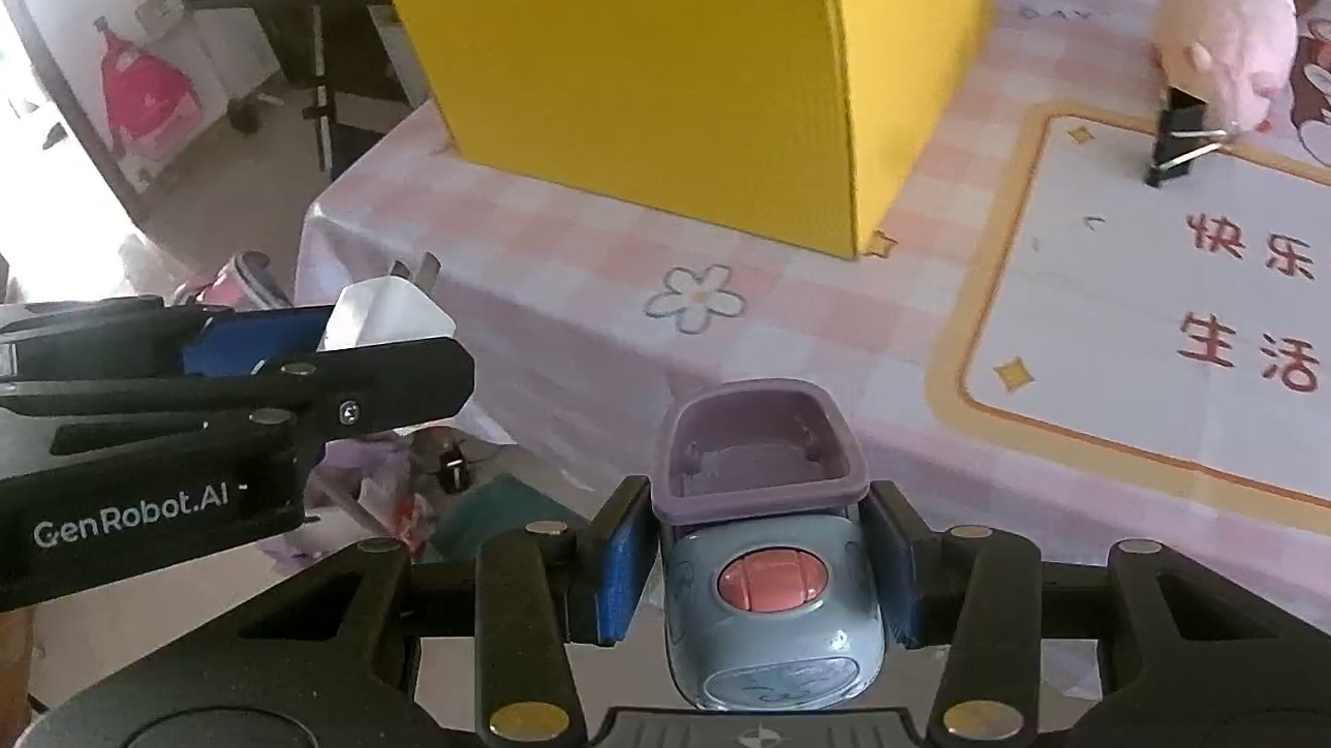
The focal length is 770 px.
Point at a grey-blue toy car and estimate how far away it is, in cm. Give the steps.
Position in the image: (771, 596)
Endpoints: (664, 557), (860, 537)
Apparent span = √((860 - 664)² + (557 - 537)²) = 197 px
True span ≈ 3.0 cm
Distance from the camera = focal length × true span / apparent span = 770 × 3.0 / 197 = 11.7 cm
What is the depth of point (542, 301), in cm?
32.2
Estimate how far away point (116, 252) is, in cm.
184.1
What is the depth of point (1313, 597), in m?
0.19
